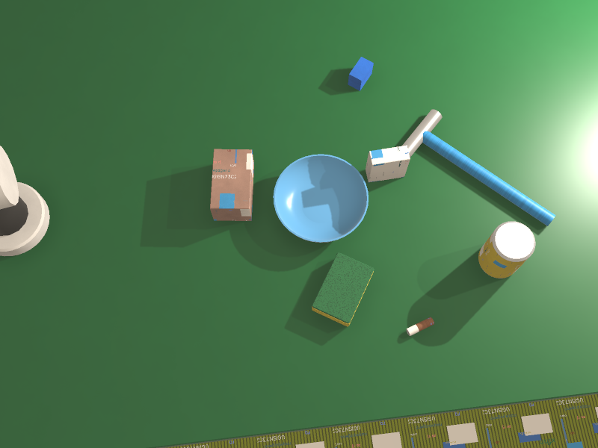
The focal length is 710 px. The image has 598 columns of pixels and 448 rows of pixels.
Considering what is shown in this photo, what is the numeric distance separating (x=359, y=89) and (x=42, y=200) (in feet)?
2.146

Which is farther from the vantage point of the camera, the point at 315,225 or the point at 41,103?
the point at 41,103

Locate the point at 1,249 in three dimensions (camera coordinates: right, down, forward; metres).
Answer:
(-0.542, 0.046, 1.291)

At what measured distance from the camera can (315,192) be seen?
4.465 ft

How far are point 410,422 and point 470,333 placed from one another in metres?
0.768

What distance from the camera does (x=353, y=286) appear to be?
126.9 cm

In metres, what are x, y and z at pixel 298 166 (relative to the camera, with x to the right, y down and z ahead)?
(-0.001, -0.109, 1.350)

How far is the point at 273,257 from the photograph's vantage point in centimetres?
132.0

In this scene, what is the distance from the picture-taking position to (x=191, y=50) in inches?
58.21

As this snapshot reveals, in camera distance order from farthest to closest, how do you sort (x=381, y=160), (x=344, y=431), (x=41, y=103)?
(x=344, y=431) → (x=41, y=103) → (x=381, y=160)

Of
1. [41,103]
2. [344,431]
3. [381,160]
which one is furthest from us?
[344,431]

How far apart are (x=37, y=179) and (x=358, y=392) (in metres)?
0.733

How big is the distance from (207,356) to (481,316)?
496mm

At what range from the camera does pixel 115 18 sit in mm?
1507

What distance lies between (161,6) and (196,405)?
84.1 centimetres

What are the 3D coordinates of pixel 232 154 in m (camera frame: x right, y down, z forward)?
(-0.123, -0.129, 1.324)

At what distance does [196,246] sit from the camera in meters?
1.328

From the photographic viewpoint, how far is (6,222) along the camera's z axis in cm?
125.8

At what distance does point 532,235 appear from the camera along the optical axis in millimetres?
1217

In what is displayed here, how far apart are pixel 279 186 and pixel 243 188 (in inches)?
2.94

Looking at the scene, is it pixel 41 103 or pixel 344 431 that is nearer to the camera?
pixel 41 103

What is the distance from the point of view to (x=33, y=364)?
1253 mm
